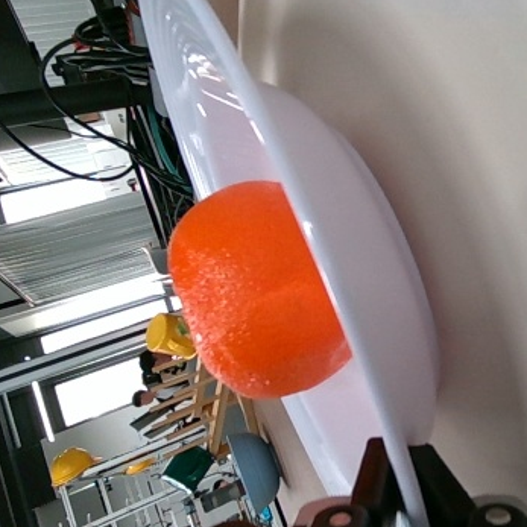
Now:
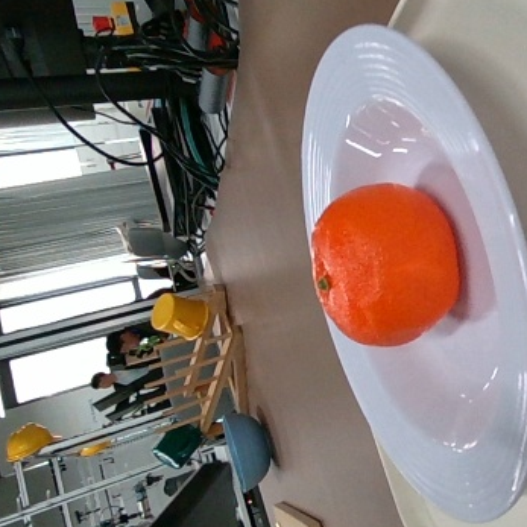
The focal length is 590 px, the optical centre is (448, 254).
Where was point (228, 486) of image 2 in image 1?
on the gripper
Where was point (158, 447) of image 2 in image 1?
[166, 472]
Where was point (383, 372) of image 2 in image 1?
[312, 402]
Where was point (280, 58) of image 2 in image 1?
hidden
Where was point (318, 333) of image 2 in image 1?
hidden
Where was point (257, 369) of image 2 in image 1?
hidden
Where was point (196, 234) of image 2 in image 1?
hidden
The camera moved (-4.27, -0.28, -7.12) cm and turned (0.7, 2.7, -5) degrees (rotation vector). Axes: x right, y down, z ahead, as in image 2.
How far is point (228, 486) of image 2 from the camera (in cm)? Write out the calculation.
Match in image 1: it moves with the camera, so can't triangulate
Depth by eye ≈ 14.5 cm
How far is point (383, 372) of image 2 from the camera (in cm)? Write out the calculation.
Match in image 1: (312, 402)
Lens distortion: small
Corrected for the turn = (312, 402) rotated by (-0.7, -2.7, 5) degrees = (269, 398)
Disparity in x = 269 − 383 = -114 px
Pixels from centre = 269 − 448 = -179 px
Depth = (focal length × move right − pixels from centre × move ahead) / disparity = (590 × (-4.27) − (-179) × (-7.12)) / (-114) = (-2519.3 − 1274.48) / (-114) = -3793.78 / (-114) = 33.3 cm
